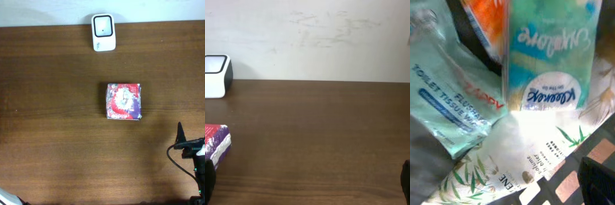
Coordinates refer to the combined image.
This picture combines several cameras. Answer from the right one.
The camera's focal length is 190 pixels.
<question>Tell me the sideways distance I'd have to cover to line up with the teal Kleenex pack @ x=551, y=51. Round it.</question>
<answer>right: 3 centimeters</answer>
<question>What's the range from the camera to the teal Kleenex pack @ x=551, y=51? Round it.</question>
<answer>about 10 centimeters</answer>
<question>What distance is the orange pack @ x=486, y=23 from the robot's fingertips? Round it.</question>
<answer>about 9 centimeters</answer>
